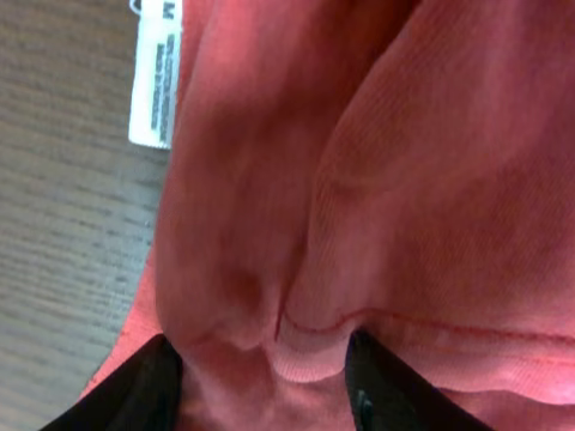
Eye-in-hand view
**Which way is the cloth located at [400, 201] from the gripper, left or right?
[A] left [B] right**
B

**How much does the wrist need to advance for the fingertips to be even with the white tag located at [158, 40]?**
15 millimetres

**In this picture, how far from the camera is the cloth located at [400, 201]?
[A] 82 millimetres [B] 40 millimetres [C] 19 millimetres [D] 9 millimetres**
A

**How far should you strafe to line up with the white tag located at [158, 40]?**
20 millimetres to the left

